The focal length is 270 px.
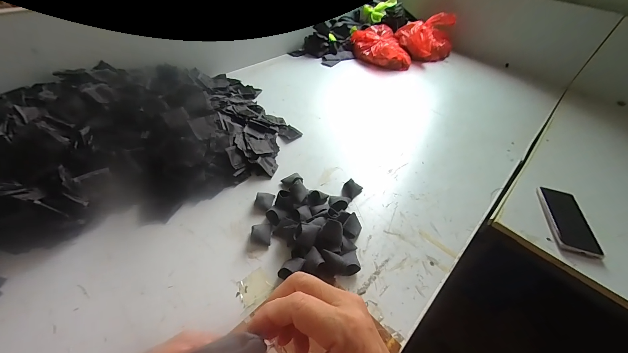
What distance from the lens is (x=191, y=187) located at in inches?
20.66

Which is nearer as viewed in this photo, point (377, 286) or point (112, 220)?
point (377, 286)

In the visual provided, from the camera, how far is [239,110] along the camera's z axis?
0.67 metres

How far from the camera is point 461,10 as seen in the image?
1.07 metres

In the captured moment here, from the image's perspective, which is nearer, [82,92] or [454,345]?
[82,92]

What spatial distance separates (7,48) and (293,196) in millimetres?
661

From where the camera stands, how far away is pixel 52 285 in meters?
0.40

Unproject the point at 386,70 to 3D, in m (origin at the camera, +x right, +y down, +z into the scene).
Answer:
(0.277, -0.404, 1.014)

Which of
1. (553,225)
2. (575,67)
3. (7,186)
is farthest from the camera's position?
(575,67)

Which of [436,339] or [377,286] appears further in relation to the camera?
[436,339]

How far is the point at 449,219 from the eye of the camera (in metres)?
0.54

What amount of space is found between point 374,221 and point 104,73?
27.23 inches

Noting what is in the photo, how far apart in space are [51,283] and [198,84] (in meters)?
0.57

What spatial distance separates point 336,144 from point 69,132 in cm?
53.6

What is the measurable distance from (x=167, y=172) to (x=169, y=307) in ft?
0.80

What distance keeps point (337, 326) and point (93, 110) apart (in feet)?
2.16

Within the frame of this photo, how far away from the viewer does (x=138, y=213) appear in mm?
497

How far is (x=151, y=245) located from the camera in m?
0.46

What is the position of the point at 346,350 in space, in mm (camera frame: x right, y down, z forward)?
(18, 98, 150)

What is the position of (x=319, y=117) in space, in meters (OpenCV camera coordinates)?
(0.017, -0.168, 0.757)

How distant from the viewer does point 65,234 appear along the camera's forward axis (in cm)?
44.6

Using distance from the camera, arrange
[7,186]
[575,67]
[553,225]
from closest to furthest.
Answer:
[7,186], [553,225], [575,67]

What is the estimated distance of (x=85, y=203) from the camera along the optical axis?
44.9 cm
